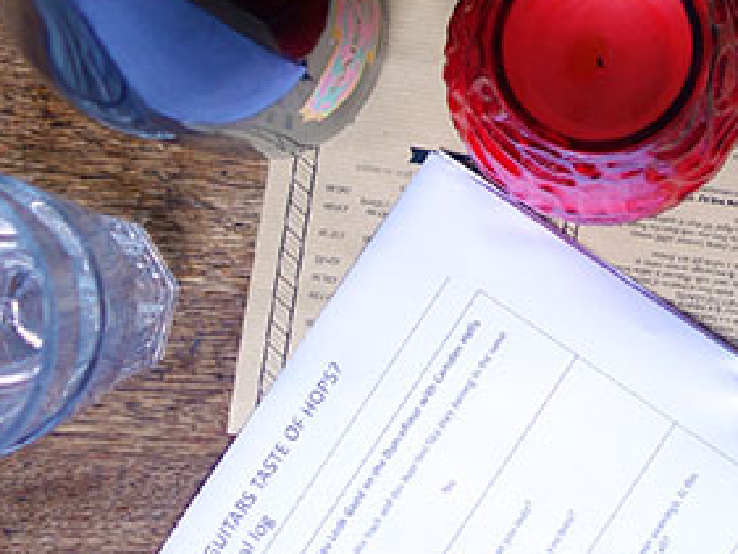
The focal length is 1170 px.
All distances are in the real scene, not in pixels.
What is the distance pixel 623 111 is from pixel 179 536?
29cm

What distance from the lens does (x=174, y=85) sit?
0.42 m

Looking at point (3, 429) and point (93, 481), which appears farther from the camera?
point (93, 481)

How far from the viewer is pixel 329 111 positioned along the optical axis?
1.65ft

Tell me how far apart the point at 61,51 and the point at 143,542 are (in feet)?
0.80

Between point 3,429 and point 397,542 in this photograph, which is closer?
point 3,429

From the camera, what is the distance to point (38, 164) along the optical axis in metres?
0.57

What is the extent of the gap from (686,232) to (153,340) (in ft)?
0.81

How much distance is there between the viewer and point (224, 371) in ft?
1.83

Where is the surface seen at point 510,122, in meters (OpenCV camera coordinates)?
(0.05, -0.06, 0.42)

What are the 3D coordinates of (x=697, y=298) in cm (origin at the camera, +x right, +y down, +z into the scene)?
(15, 1, 52)

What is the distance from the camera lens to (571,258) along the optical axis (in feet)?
1.73

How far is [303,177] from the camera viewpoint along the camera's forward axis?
54cm

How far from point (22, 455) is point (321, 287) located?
155 mm

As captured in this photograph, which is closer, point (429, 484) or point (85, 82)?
point (85, 82)

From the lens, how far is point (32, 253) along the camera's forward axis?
45 centimetres

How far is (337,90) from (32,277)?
0.53 feet

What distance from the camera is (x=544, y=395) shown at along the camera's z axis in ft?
1.74

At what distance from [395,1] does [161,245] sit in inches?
6.1

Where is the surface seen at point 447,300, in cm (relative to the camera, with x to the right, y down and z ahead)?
(4, 1, 54)

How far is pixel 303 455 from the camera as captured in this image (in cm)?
55
